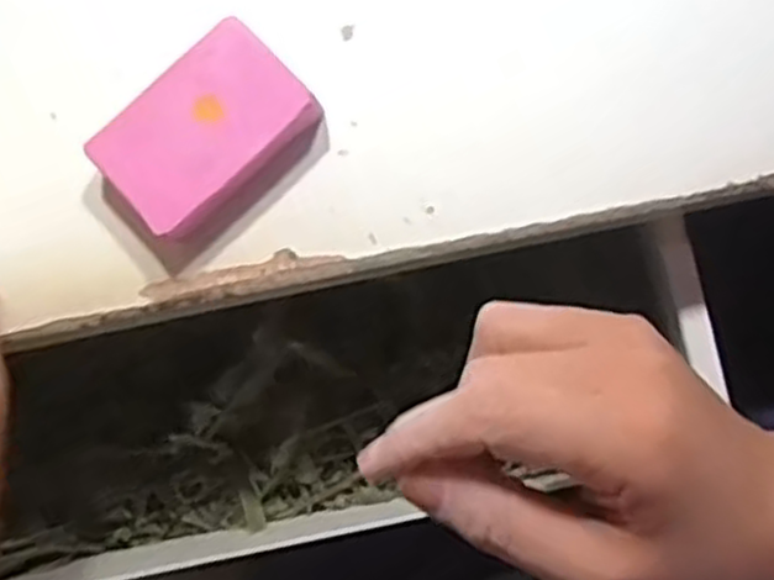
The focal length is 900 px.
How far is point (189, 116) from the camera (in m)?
0.30
